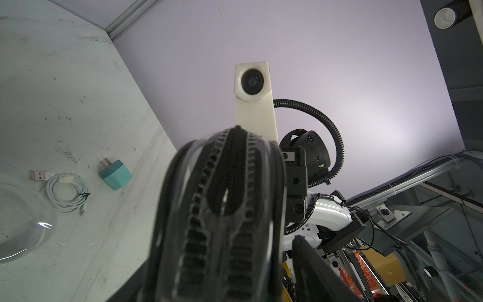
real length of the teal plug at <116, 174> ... 7.3cm
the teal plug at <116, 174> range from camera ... 34.2cm
